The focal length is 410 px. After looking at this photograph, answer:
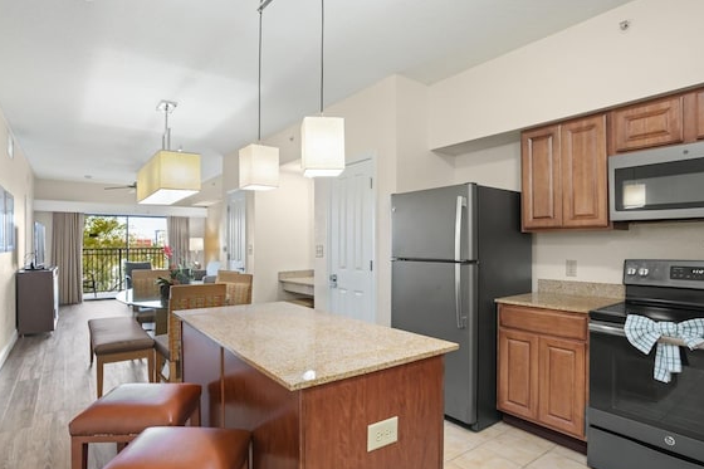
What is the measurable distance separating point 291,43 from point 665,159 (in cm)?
250

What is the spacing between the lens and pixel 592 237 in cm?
302

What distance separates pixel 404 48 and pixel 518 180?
141 cm

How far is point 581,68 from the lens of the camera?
277 cm

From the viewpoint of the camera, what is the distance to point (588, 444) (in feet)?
7.92

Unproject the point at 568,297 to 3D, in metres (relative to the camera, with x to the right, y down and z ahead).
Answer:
(1.56, 0.46, 2.99)

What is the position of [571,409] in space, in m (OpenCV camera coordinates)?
(1.35, 1.08, 2.53)

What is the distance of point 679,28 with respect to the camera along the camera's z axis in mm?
2369

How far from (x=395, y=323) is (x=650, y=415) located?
1.75 metres

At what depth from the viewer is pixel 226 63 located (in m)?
3.32

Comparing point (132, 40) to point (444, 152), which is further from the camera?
point (444, 152)

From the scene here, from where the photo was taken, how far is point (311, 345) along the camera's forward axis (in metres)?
1.62

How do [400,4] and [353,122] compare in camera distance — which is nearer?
[400,4]

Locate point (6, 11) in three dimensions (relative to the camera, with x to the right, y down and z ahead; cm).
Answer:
(-216, -139, 258)

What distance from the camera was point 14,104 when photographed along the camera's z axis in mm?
4236

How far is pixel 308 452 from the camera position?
1.22 m

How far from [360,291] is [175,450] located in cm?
265

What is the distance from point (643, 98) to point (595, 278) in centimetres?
123

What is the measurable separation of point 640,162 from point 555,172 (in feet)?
1.70

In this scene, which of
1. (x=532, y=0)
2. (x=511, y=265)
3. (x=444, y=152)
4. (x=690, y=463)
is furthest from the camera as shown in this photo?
(x=444, y=152)

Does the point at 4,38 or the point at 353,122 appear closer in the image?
the point at 4,38

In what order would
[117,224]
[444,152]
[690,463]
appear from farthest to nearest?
1. [117,224]
2. [444,152]
3. [690,463]

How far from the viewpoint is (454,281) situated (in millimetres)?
2916
